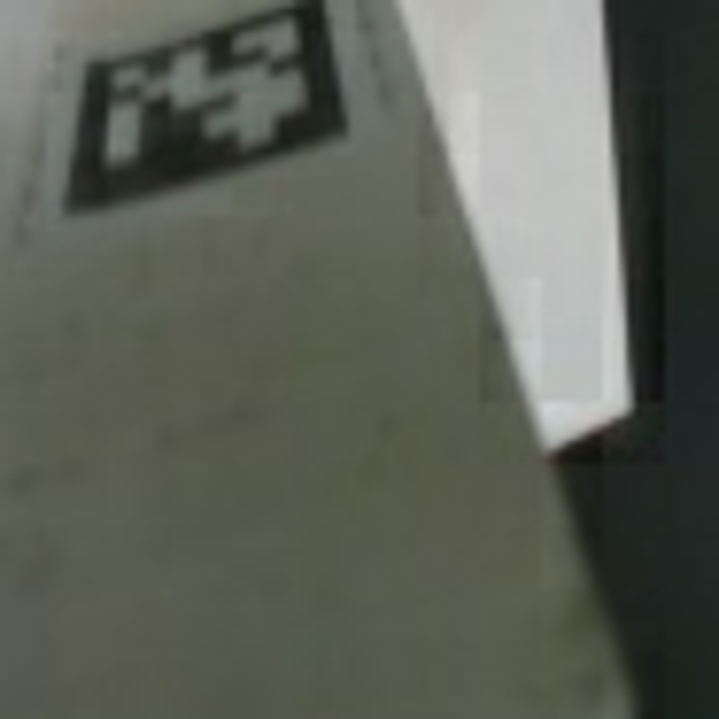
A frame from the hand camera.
* **point (483, 50)/point (313, 289) farther from lens:** point (483, 50)
* **how much farther point (715, 228) is than point (3, 444):** 0.133 m
* **point (320, 266) camera distance:** 0.074 m
* **depth to point (305, 529):** 0.061 m
* **depth of point (27, 575):** 0.062 m
